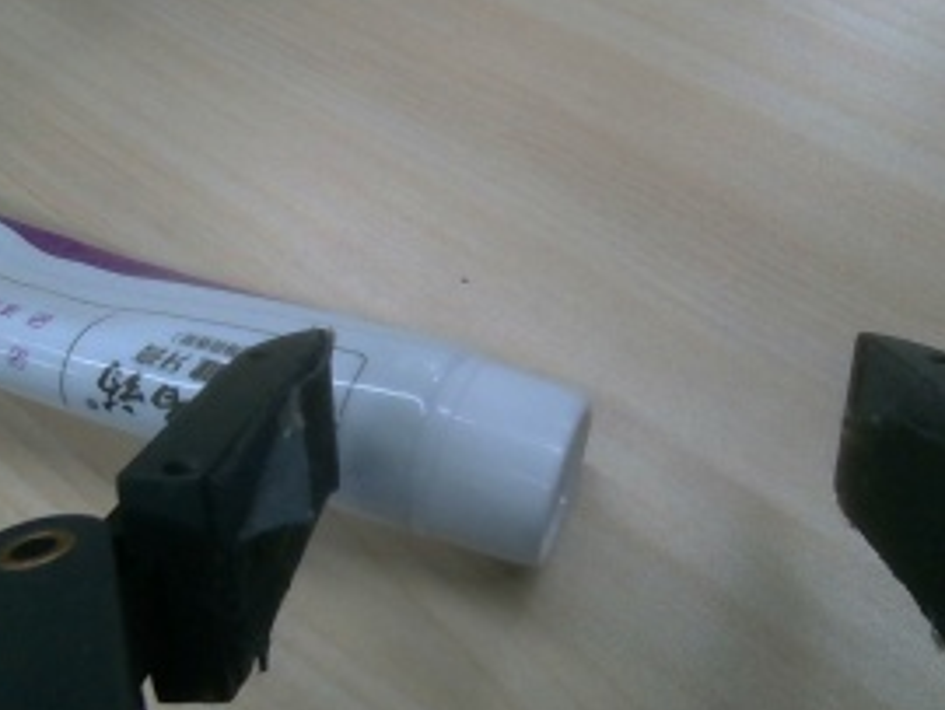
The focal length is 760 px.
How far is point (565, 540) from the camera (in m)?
0.127
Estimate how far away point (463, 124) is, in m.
0.171
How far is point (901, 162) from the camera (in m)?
0.159
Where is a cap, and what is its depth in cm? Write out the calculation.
Location: (509, 421)
Edge pixels: (471, 548), (526, 374)
Apparent size = sqrt((526 - 471)^2 + (548 - 374)^2) = 182 px
Physical size ≈ 2.6 cm
Depth = focal length * physical size / apparent size = 760 * 2.6 / 182 = 10.9 cm
